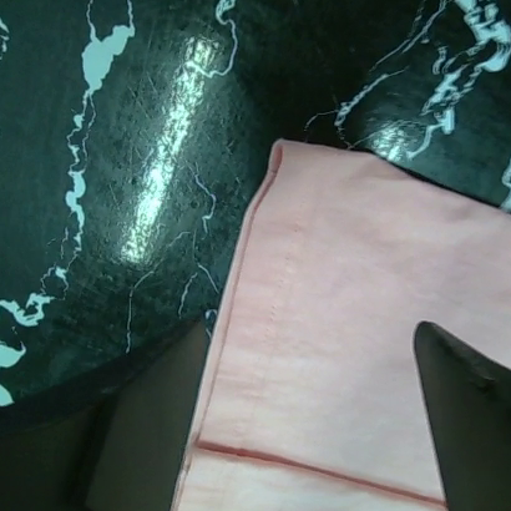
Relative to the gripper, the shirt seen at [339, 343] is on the right.
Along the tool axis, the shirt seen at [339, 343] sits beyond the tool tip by 0.048 m.
